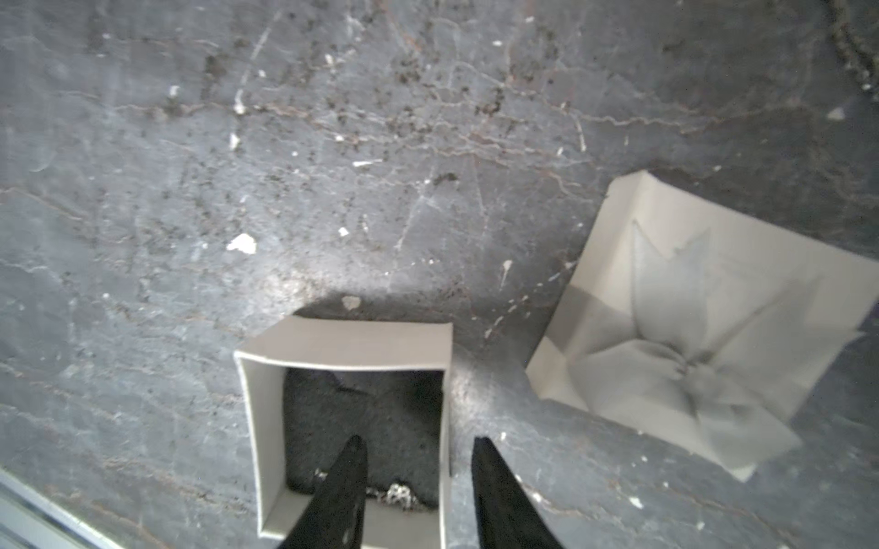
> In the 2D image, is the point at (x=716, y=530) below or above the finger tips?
Below.
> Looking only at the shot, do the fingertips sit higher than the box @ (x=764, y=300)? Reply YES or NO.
NO.
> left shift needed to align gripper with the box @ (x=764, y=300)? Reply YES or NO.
NO
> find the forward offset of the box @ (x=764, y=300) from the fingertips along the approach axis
0.017 meters.
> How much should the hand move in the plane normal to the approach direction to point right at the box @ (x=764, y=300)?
Right by 0.095 meters / up by 0.041 meters.
